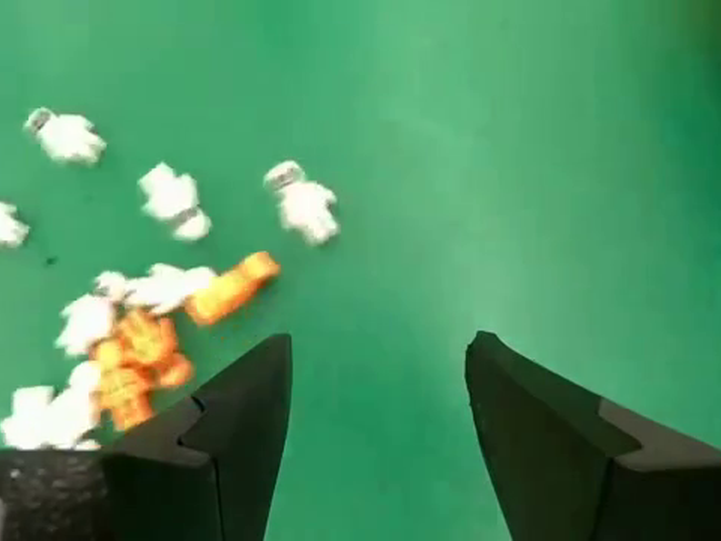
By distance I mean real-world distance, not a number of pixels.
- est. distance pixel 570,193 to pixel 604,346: 62 mm
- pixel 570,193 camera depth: 202 mm
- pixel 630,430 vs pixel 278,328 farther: pixel 278,328
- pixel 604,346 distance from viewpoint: 191 mm
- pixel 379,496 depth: 185 mm
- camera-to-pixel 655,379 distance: 187 mm
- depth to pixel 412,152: 204 mm
